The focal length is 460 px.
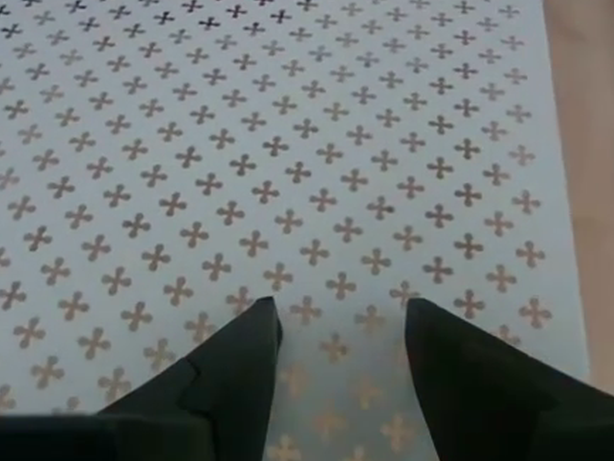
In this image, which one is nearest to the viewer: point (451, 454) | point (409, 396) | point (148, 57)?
point (451, 454)

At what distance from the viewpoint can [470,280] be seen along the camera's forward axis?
119 millimetres

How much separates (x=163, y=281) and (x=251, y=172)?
3.9 centimetres

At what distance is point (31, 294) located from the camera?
4.55 inches

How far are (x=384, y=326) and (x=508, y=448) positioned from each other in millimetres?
49

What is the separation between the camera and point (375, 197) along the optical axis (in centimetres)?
13.0

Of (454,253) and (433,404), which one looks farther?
(454,253)

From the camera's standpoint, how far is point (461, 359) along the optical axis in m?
0.078

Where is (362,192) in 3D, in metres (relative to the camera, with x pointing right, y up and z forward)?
(0.016, 0.011, 0.130)

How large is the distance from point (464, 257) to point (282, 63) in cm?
8.2

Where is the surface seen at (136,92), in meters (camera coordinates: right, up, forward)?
(-0.052, 0.042, 0.141)

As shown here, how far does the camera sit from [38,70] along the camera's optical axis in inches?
5.63

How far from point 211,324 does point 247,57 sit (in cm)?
8.6

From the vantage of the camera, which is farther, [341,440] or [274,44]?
[274,44]

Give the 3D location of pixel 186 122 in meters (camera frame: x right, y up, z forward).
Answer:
(-0.036, 0.032, 0.138)

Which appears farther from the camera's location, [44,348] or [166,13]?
[166,13]

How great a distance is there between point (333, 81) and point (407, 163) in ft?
0.118

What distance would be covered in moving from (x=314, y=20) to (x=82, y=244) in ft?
0.338

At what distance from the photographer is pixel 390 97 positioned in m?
0.143

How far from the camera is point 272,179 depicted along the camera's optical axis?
5.15 inches

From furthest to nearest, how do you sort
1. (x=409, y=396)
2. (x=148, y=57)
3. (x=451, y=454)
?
(x=148, y=57) → (x=409, y=396) → (x=451, y=454)

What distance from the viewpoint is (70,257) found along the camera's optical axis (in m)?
0.120

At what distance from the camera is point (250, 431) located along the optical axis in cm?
7.6
